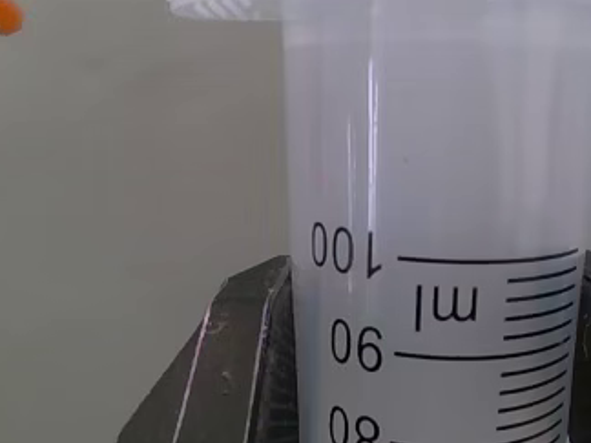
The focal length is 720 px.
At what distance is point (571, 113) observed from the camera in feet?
0.234

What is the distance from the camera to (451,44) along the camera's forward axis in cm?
6.8

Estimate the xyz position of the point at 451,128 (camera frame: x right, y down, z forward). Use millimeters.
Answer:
(15, -9, 69)

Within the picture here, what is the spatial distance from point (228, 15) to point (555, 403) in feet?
0.195

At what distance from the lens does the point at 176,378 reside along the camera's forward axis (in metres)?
0.070

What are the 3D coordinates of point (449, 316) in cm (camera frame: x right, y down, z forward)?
(1.6, 1.0, 7.2)

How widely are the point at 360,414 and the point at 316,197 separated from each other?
23mm

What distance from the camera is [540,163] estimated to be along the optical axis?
7.0 cm

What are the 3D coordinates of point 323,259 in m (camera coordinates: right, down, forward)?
(0.003, 0.004, 0.076)

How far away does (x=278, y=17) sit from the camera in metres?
0.078

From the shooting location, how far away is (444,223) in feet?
0.233

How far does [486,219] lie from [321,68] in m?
0.022

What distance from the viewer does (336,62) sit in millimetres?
72

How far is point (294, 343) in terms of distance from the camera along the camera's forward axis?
8.3cm

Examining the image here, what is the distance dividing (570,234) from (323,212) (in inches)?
1.02

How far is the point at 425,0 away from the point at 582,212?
28 mm

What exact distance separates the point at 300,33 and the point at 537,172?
0.028m

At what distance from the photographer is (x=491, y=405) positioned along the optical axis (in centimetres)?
7.3
